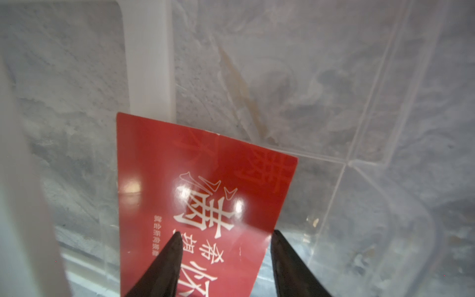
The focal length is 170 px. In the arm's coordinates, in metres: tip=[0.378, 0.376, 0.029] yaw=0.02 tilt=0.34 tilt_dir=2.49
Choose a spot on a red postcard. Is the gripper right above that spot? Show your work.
Red postcard: at (205, 185)
Going straight down, the gripper lands at: (229, 240)
Error right in the image ≈ -0.013 m
Error up in the image ≈ 0.032 m
Image right, in the arm's axes = (cos(yaw), sin(yaw)) = (cos(0.02), sin(0.02)) = (1.000, 0.020)
Image up, in the arm's axes = (-sin(yaw), cos(yaw)) = (-0.020, 1.000)
Move = error right × image right + error up × image up = -0.013 × (1.000, 0.020) + 0.032 × (-0.020, 1.000) = (-0.014, 0.032) m
Goal = tip + move = (0.378, 0.376) + (-0.014, 0.032) = (0.364, 0.408) m
Distance to move = √((-0.014)² + 0.032²) = 0.035 m
Lined up (within 0.02 m)? 0.035 ≥ 0.02, so no
